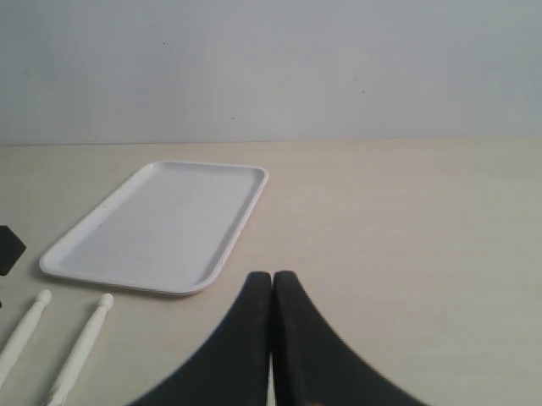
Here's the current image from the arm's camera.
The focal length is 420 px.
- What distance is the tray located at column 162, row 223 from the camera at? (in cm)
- 49.6cm
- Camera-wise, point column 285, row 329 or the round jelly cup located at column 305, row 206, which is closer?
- There isn't a round jelly cup in this view.
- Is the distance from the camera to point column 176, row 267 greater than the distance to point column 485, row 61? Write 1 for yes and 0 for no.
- 0
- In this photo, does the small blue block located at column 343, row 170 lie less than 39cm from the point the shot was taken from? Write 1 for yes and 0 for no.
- I don't see a small blue block.
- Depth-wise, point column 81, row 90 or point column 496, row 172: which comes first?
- point column 496, row 172
